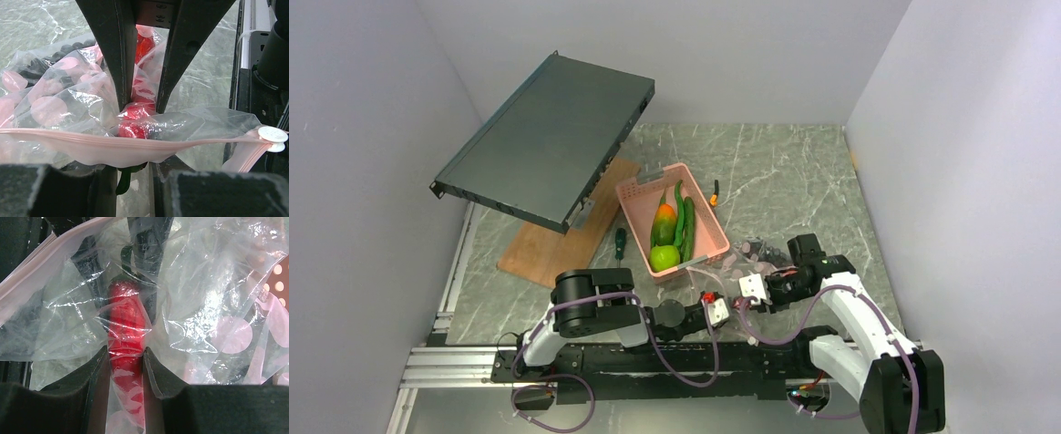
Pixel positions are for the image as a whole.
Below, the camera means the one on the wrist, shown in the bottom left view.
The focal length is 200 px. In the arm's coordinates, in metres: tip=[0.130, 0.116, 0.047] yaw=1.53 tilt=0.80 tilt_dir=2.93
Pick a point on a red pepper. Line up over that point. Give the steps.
Red pepper: pixel (125, 319)
Spot straight below the gripper: (126, 352)
Error right in the image: about -0.004 m
Error up in the image: about 0.026 m
Image right, in the arm's axes = (cos(yaw), sin(yaw)) = (cos(1.53), sin(1.53)) = (0.041, 0.999)
Image up, in the arm's axes = (-sin(yaw), cos(yaw)) = (-0.999, 0.041)
Move = error right * image right + error up * image up = -0.004 * (0.041, 0.999) + 0.026 * (-0.999, 0.041) = (-0.026, -0.003) m
Target = tip + move = (0.130, 0.116) + (-0.026, -0.003) = (0.104, 0.113) m
Distance to move = sqrt((-0.026)^2 + (-0.003)^2) = 0.026 m
Lined up to begin with (within 0.02 m)? 0.026 >= 0.02, so no
